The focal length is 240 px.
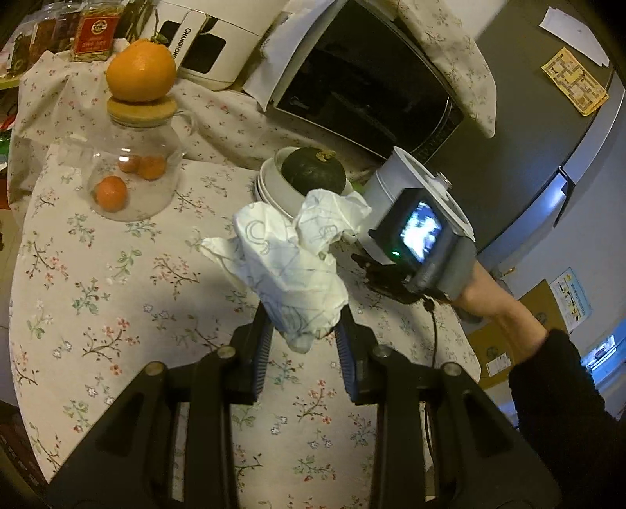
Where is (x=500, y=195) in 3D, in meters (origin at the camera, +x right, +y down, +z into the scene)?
(0.583, -0.150, 0.521)

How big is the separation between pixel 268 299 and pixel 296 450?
0.641 feet

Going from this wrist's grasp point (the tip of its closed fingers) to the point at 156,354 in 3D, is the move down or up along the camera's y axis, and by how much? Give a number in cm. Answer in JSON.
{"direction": "down", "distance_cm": 6.1}

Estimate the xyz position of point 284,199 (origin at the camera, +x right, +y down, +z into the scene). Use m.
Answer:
(-0.025, -0.065, 0.325)

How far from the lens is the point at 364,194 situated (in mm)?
438

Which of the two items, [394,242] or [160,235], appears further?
[160,235]

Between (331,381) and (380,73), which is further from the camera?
(380,73)

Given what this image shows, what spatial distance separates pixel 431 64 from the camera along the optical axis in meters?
0.324

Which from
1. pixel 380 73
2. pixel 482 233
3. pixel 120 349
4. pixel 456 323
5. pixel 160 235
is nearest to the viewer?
pixel 120 349

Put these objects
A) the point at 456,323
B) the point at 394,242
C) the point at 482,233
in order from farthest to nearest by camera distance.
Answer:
the point at 482,233, the point at 456,323, the point at 394,242

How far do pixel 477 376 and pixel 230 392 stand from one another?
2.071 feet

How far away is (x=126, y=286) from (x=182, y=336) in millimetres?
75

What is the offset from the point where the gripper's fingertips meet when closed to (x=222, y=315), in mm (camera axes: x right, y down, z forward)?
(-83, 36, 101)

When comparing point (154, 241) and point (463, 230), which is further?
point (463, 230)

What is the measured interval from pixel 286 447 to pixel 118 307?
207 mm

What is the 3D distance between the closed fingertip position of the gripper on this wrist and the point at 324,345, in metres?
0.172

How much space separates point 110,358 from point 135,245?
0.126 metres

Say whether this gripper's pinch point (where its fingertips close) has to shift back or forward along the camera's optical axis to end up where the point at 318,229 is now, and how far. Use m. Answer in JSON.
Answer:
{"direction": "back", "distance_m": 0.022}

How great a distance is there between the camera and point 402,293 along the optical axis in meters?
0.260

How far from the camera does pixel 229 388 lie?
2.47 inches

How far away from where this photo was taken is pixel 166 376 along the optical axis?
6.0 centimetres

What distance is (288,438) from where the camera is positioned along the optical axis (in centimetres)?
17.9

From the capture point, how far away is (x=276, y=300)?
0.299 feet

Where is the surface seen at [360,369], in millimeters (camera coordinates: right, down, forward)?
(19, 41, 71)

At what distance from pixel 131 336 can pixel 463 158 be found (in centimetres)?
90.2

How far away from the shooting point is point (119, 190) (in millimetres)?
207

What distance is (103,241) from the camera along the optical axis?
0.194 metres
